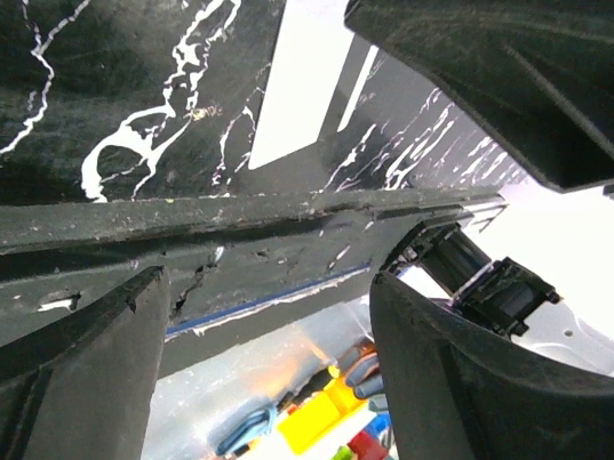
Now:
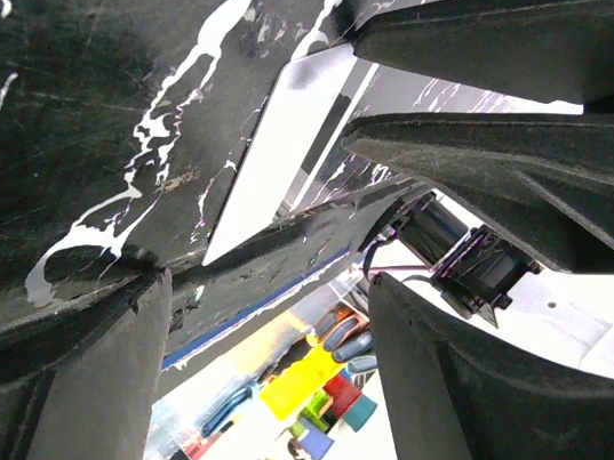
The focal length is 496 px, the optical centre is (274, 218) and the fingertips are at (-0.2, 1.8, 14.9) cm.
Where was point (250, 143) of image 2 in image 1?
[264, 95]
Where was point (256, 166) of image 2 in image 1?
[270, 122]
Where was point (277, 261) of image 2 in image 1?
[294, 249]
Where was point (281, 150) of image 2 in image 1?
[293, 113]
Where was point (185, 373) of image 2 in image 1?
[203, 347]
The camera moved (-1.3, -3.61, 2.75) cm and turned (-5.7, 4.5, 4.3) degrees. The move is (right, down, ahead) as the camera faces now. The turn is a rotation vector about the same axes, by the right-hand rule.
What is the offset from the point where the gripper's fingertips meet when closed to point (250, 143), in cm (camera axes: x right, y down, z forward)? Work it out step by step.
In image 1: (264, 95)
Lens distortion: small
Corrected for the turn = (264, 95) rotated by (5.7, -4.5, -4.3) degrees = (213, 43)
Disparity in y = 43 - 143 = -100 px
Pixels from centre = 43 - 218 = -175 px
Depth = (focal length * move down - pixels from centre * move ahead) / disparity = (496 * (-3.61) - (-175) * 2.75) / (-100) = (-1790.56 - (-481.25)) / (-100) = -1309.31 / (-100) = 13.1 cm
Right of the camera = (x - centre x) * depth / focal length = (250 - 274) * 13.1 / 496 = -0.6 cm
Down from the camera = (y - centre y) * depth / focal length = (143 - 218) * 13.1 / 496 = -2.0 cm
Offset = (right, down, depth) - fingertips = (-0.6, -2.0, 13.1) - (-0.2, 1.8, 14.9) = (-0.4, -3.8, -1.8) cm
Between the fingers? no
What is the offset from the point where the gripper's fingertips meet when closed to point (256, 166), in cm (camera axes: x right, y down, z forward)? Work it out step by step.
In image 1: (270, 122)
Lens distortion: small
Corrected for the turn = (270, 122) rotated by (5.7, -4.5, -4.3) degrees = (221, 71)
Disparity in y = 71 - 166 = -95 px
Pixels from centre = 71 - 218 = -147 px
Depth = (focal length * move down - pixels from centre * move ahead) / disparity = (496 * (-3.61) - (-147) * 2.75) / (-95) = (-1790.56 - (-404.25)) / (-95) = -1386.31 / (-95) = 14.6 cm
Right of the camera = (x - centre x) * depth / focal length = (256 - 274) * 14.6 / 496 = -0.5 cm
Down from the camera = (y - centre y) * depth / focal length = (166 - 218) * 14.6 / 496 = -1.5 cm
Offset = (right, down, depth) - fingertips = (-0.5, -1.5, 14.6) - (-0.2, 1.8, 14.9) = (-0.3, -3.3, -0.3) cm
Between the fingers? no
